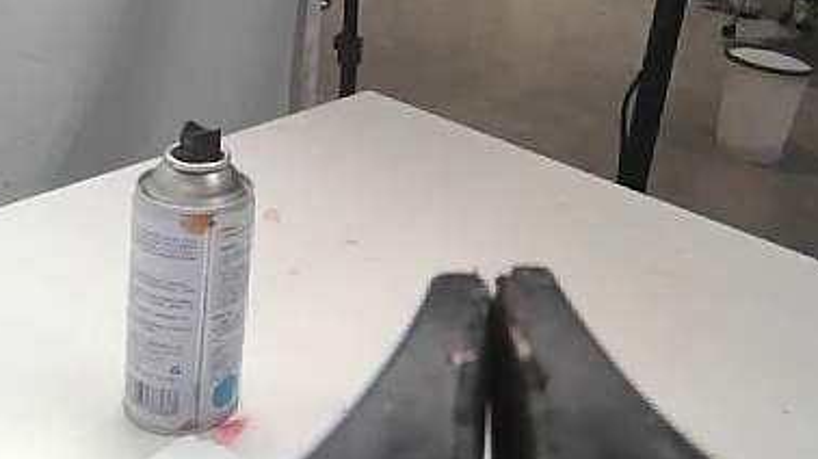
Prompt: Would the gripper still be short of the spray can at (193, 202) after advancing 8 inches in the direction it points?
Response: yes

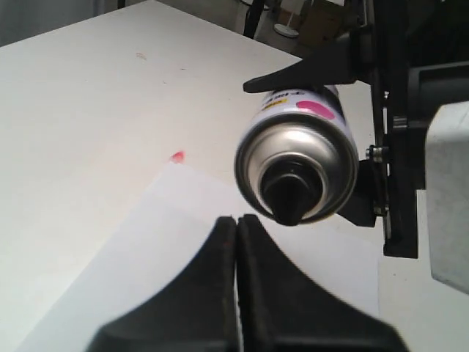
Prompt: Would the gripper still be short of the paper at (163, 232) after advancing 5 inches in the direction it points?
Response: yes

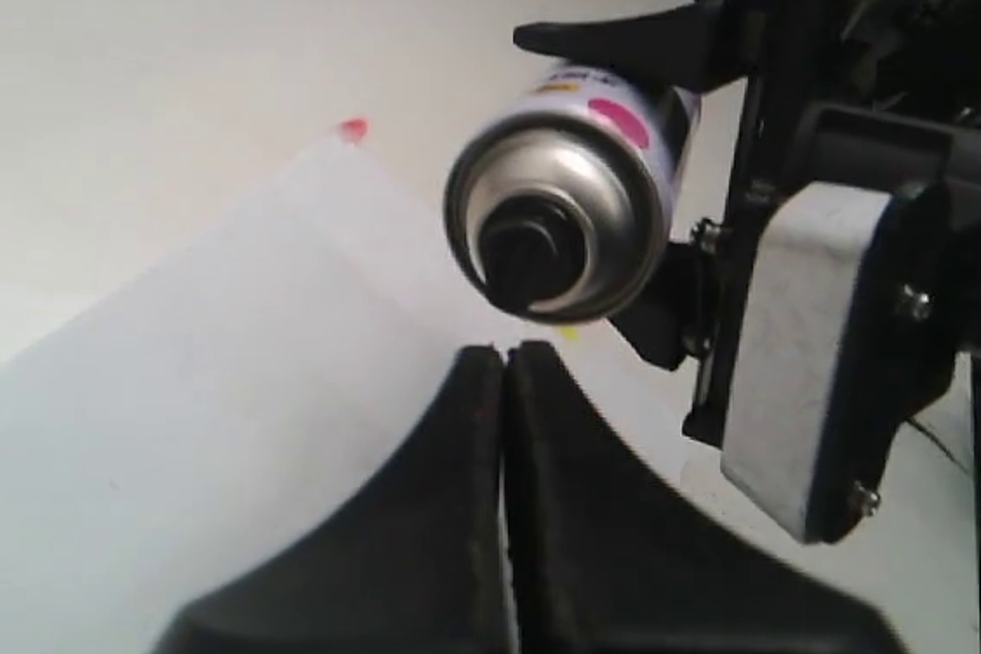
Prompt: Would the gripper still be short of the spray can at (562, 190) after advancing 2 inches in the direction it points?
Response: yes

